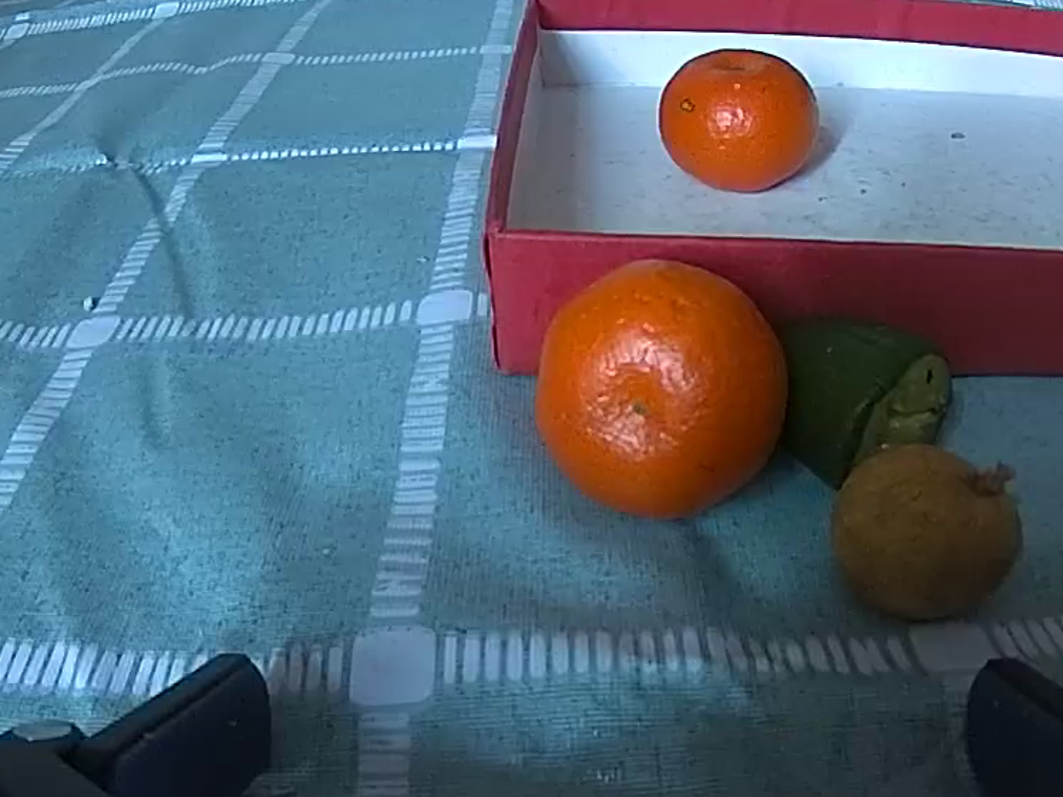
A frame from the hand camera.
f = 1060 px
How wide do my fingers need to spread to hold the orange at pixel (660, 367) (mm)? Reply in plain English.

Close to 41 millimeters.

What's the depth to the orange at pixel (660, 367) (mm)? Reply in plain English.

Looks like 169 millimeters.

What depth does the camera see the red cardboard box lid at (mm)? Reply in plain English.

The red cardboard box lid sits about 300 millimeters away.

